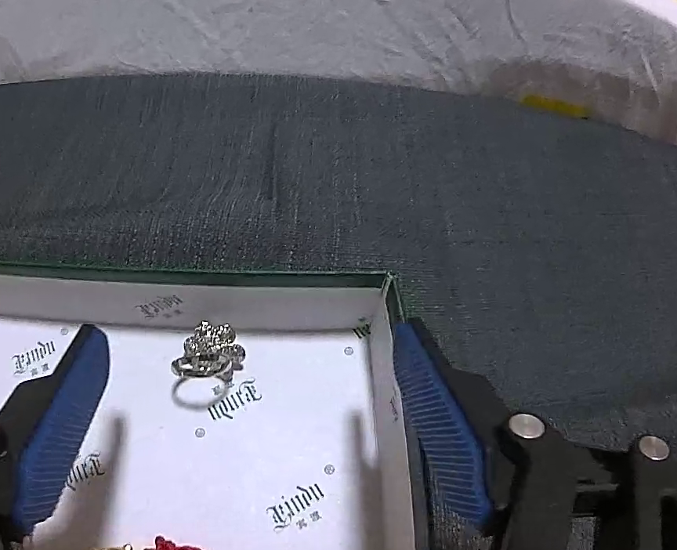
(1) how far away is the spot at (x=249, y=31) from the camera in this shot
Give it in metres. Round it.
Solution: Roughly 0.28 metres.
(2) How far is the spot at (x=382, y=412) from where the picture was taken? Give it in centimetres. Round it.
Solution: Roughly 15 centimetres.
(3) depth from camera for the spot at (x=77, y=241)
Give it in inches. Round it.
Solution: Roughly 8 inches.
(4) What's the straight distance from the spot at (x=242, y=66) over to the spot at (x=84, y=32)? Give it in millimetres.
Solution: Roughly 119 millimetres.
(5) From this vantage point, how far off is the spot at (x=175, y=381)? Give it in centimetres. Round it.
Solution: Roughly 16 centimetres.
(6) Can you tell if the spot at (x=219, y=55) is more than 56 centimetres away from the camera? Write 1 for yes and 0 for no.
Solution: 0
